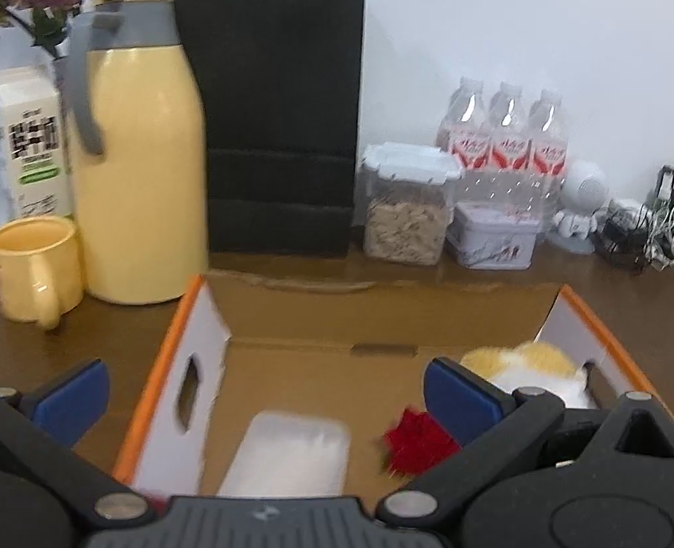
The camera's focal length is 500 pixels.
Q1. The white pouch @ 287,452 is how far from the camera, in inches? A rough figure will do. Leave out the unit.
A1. 11

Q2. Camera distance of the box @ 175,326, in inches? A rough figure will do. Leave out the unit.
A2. 13

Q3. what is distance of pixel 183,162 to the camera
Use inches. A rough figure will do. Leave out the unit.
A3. 18

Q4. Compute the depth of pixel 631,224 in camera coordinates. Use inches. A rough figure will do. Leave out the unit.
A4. 27

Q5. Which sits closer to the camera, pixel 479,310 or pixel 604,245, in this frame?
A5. pixel 479,310

